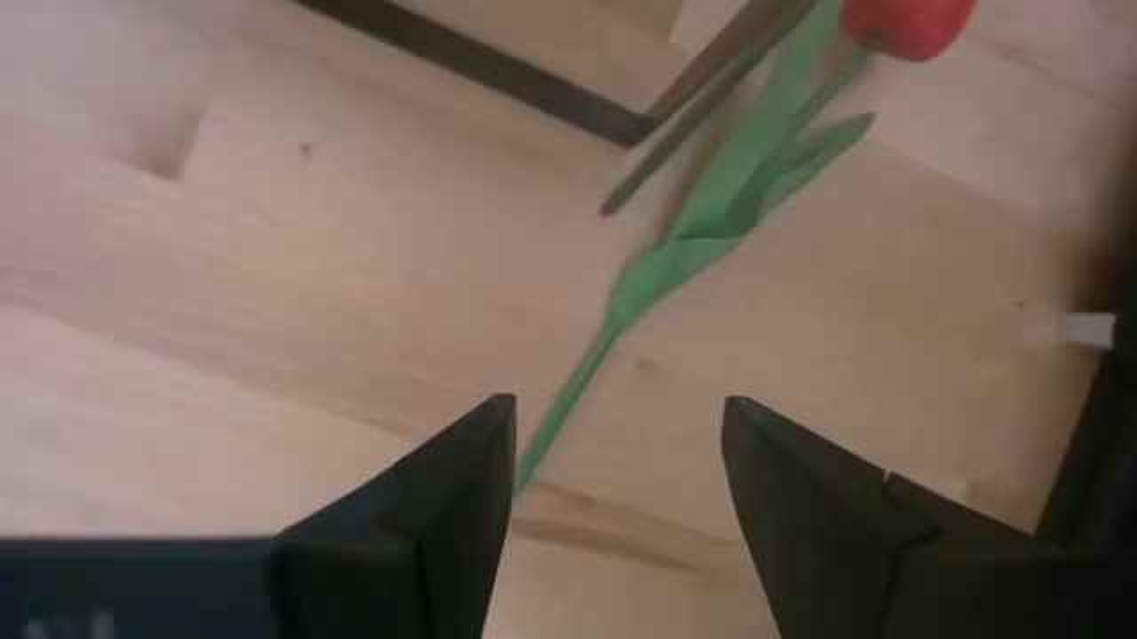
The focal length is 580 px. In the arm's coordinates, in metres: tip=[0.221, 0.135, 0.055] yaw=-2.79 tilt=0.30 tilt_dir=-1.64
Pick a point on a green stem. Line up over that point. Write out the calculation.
Green stem: at (606, 338)
Where the gripper would land: (572, 355)
Offset right in the picture ≈ 0.010 m
Offset up in the picture ≈ 0.005 m
Picture right, in the arm's axes = (cos(yaw), sin(yaw)) = (cos(-2.79), sin(-2.79)) = (-0.939, -0.344)
Picture up, in the arm's axes = (-sin(yaw), cos(yaw)) = (0.344, -0.939)
Move = offset right × picture right + offset up × picture up = 0.010 × (-0.939, -0.344) + 0.005 × (0.344, -0.939) = (-0.008, -0.008) m
Goal = tip + move = (0.221, 0.135) + (-0.008, -0.008) = (0.213, 0.127) m
Distance to move = √((-0.008)² + (-0.008)²) = 0.011 m
Lined up before moving (within 0.02 m)? 0.011 < 0.02, so yes
